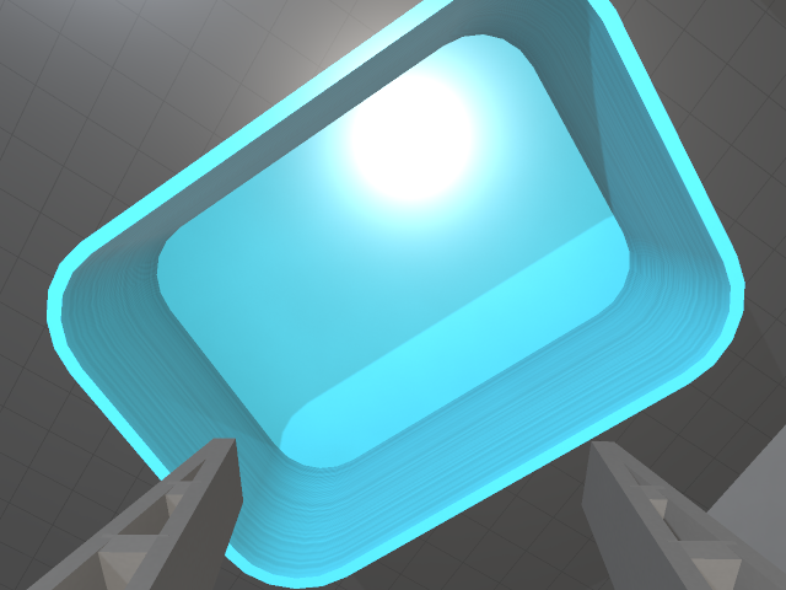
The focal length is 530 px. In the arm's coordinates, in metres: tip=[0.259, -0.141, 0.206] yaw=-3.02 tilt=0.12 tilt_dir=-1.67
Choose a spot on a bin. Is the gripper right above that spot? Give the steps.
Bin: pixel (408, 282)
Spot straight below the gripper: (397, 295)
Gap right in the picture ~ 0.005 m
Gap up in the picture ~ 0.006 m
Picture right, in the arm's axes = (cos(yaw), sin(yaw)) = (cos(-3.02), sin(-3.02)) = (-0.993, -0.121)
Picture up, in the arm's axes = (-sin(yaw), cos(yaw)) = (0.121, -0.993)
Move = gap right * picture right + gap up * picture up = 0.005 * (-0.993, -0.121) + 0.006 * (0.121, -0.993) = (-0.004, -0.007) m
Goal = tip + move = (0.259, -0.141) + (-0.004, -0.007) = (0.255, -0.148) m
Distance to move = sqrt((-0.004)**2 + (-0.007)**2) = 0.008 m
Lined up (within 0.02 m)? 0.008 < 0.02, so yes
